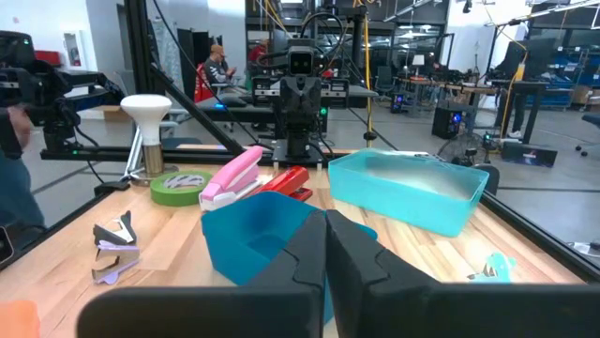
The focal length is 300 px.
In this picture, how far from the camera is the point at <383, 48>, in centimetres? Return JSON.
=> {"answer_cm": 521.9}
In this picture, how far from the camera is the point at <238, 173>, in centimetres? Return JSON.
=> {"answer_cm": 55.7}
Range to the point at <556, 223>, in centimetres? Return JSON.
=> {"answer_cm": 225.3}
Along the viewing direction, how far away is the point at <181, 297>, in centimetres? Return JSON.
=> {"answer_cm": 3.4}
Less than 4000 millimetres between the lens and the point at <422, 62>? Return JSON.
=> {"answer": false}
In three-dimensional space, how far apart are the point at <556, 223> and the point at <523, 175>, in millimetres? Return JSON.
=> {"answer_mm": 1118}
